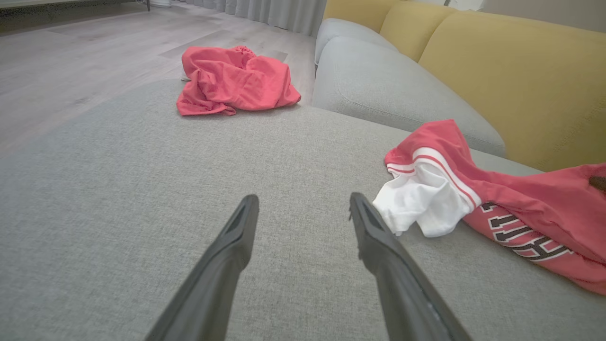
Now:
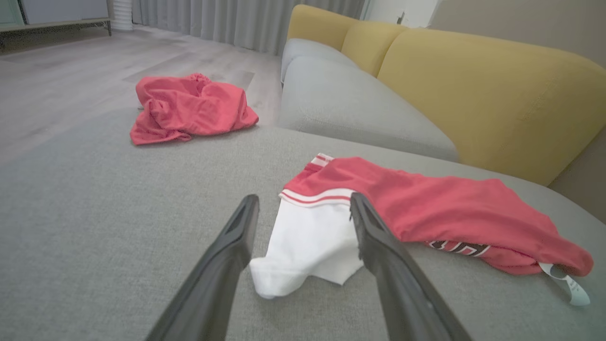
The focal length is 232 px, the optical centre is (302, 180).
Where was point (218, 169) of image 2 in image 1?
[264, 145]
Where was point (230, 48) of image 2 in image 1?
[264, 27]
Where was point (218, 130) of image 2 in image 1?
[263, 106]
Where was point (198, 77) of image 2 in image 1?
[242, 50]
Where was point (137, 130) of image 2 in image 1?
[184, 100]
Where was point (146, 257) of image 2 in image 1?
[197, 229]
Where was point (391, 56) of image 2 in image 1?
[436, 40]
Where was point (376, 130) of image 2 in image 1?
[419, 118]
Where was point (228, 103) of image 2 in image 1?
[273, 78]
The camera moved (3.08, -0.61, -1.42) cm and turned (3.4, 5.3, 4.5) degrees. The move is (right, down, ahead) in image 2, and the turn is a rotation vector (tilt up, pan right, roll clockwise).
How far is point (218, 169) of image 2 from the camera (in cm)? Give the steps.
Match in image 1: (264, 145)
Lens distortion: small
Without the rotation = (264, 145) rotated by (-3.4, -5.3, -4.5) degrees = (240, 162)
Disparity in x = 240 - 218 = 22 px
Pixels from centre = 240 - 302 = -62 px
Depth = (focal length * move right - pixels from centre * move ahead) / disparity = (232 * 3.08 - (-62) * (-1.42)) / 22 = (714.56 - 88.04) / 22 = 626.52 / 22 = 28.5 cm
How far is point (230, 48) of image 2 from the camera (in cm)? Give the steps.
Match in image 1: (264, 27)
Lens distortion: small
Without the rotation = (264, 27) rotated by (-3.4, -5.3, -4.5) degrees = (232, 47)
Disparity in x = 232 - 230 = 2 px, too small to triangulate
Depth by eye ~ 303.5 cm
